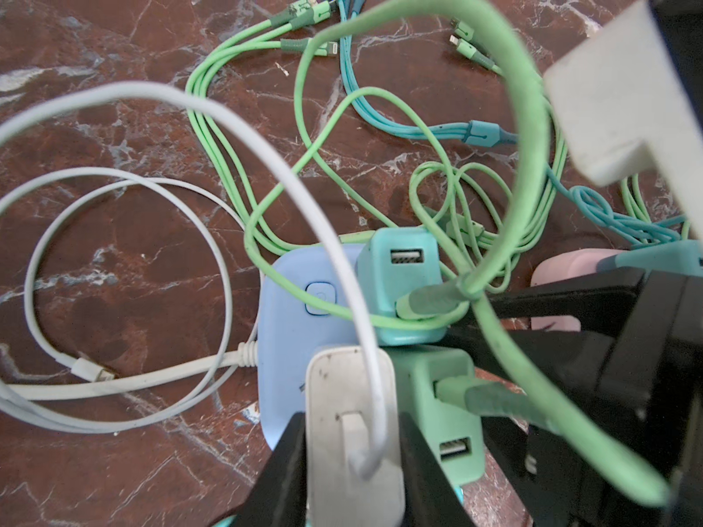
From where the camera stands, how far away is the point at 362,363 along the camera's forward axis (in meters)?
0.085

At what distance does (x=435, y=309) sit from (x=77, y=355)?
179mm

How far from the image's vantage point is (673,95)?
56 mm

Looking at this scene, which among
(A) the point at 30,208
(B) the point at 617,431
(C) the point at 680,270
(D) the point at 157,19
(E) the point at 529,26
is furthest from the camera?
(E) the point at 529,26

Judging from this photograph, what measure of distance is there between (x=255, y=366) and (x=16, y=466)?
0.367ft

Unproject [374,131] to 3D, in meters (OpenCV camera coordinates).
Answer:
(0.016, -0.085, 0.205)

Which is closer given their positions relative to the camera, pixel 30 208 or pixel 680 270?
pixel 680 270

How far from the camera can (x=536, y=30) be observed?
0.249 m

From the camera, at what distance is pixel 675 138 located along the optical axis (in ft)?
0.186

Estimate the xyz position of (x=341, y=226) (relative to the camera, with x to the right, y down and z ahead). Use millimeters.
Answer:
(-6, -22, 188)

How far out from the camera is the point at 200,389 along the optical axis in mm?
158

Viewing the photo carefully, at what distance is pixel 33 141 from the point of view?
0.550ft

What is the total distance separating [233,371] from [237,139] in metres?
0.130

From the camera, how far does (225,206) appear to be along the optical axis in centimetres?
17.6

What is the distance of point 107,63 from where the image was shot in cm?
18.3

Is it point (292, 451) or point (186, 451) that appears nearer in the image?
point (292, 451)

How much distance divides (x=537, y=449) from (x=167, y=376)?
6.39 inches
